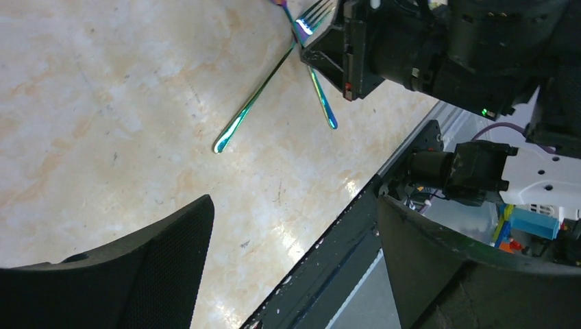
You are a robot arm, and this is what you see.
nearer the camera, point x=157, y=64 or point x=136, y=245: Point x=136, y=245.
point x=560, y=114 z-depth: 0.175 meters.
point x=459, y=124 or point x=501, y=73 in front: Point x=501, y=73.
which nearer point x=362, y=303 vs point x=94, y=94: Point x=94, y=94.
